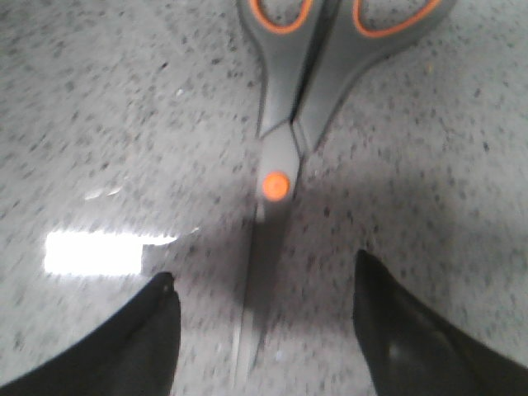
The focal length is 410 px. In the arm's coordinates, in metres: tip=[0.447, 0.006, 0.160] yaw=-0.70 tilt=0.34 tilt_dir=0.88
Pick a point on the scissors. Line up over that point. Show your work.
Scissors: pixel (314, 57)
Spot straight below the gripper: (271, 268)
Gap right in the image ≈ 0.018 m
Gap up in the image ≈ 0.079 m
Image right, in the arm's axes = (cos(yaw), sin(yaw)) = (cos(-0.70), sin(-0.70)) = (0.765, -0.644)
Image up, in the arm's axes = (-sin(yaw), cos(yaw)) = (0.644, 0.765)
Move = gap right × image right + gap up × image up = 0.018 × (0.765, -0.644) + 0.079 × (0.644, 0.765) = (0.065, 0.049) m
Goal = tip + move = (0.447, 0.006) + (0.065, 0.049) = (0.512, 0.055) m
Length of the move = √(0.065² + 0.049²) = 0.081 m
Lined up before the move (within 0.02 m)? 0.081 ≥ 0.02, so no
